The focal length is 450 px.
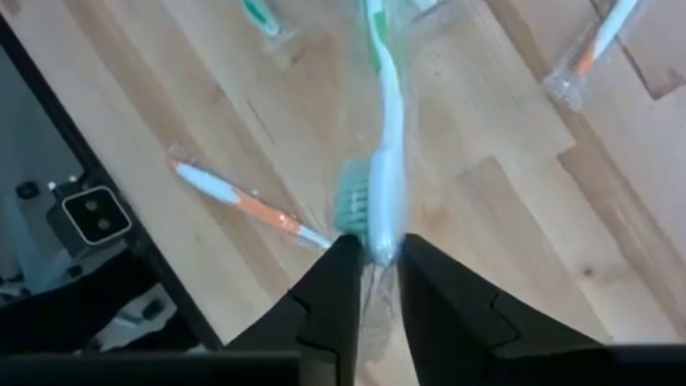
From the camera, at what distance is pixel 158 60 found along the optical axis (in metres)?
0.338

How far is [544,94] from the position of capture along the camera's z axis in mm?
261

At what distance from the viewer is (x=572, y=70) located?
0.253m

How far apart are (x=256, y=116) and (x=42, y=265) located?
171.7 cm

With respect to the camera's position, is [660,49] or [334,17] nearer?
[660,49]

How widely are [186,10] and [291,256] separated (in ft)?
0.638

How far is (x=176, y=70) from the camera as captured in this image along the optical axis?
335 millimetres

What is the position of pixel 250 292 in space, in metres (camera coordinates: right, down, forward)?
(-0.075, 0.081, 0.370)

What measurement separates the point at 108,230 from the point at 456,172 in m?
0.274

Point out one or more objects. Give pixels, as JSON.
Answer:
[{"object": "bristles", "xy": [352, 196]}]

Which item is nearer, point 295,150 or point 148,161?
point 295,150

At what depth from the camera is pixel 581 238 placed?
0.909 feet

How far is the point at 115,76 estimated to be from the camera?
0.355 m

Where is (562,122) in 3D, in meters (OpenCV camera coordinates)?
(0.128, -0.041, 0.262)

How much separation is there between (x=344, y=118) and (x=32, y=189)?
1647 millimetres

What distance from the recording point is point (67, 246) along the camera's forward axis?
347 millimetres

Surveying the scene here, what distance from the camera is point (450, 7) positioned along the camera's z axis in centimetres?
26.4

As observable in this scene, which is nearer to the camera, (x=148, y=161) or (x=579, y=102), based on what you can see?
(x=579, y=102)
